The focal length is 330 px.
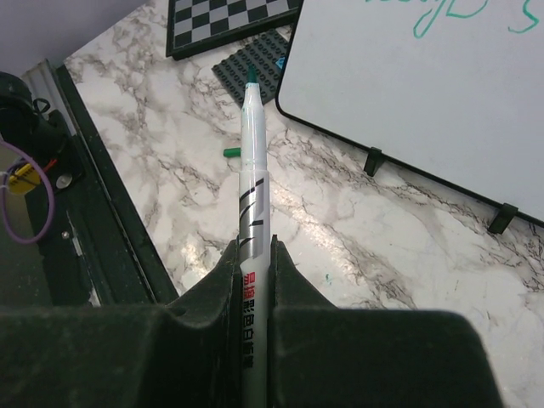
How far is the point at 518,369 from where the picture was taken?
29.5 cm

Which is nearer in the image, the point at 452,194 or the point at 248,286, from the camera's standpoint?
the point at 248,286

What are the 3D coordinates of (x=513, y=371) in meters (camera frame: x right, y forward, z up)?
(0.214, 0.295, -0.148)

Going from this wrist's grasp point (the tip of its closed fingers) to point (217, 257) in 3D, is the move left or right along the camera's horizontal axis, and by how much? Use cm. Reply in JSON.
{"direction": "left", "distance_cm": 6.6}

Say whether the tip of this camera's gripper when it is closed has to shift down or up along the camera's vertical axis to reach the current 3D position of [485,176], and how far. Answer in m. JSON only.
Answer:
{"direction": "up", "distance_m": 0.049}

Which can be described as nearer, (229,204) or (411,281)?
(411,281)

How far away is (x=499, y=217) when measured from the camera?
32.9cm

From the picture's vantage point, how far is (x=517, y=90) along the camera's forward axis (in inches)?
11.90

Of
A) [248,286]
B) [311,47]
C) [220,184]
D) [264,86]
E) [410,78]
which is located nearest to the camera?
[248,286]

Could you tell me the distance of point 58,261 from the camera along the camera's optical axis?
1.583 ft

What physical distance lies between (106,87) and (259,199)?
2.160 feet

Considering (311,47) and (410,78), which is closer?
(410,78)

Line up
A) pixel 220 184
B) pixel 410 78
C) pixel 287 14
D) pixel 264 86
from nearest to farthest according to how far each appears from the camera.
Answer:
pixel 410 78, pixel 220 184, pixel 264 86, pixel 287 14

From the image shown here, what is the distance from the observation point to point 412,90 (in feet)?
1.165

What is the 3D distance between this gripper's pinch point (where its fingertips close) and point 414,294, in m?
0.256

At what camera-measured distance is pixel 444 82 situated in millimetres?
336

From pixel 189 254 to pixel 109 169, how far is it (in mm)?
230

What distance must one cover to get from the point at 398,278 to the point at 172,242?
0.938 feet

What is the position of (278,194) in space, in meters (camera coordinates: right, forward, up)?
(0.005, 0.435, 0.015)

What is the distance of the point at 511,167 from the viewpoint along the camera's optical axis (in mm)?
317

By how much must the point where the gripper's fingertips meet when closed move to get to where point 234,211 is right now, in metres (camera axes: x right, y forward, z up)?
(-0.047, 0.294, 0.013)

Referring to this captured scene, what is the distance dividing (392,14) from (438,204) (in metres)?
0.213

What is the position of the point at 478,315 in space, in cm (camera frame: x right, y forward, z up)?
(19.7, 32.0, -10.6)

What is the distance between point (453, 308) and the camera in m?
0.328

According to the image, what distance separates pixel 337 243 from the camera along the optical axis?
38.7 cm

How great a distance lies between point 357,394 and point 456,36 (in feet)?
1.264
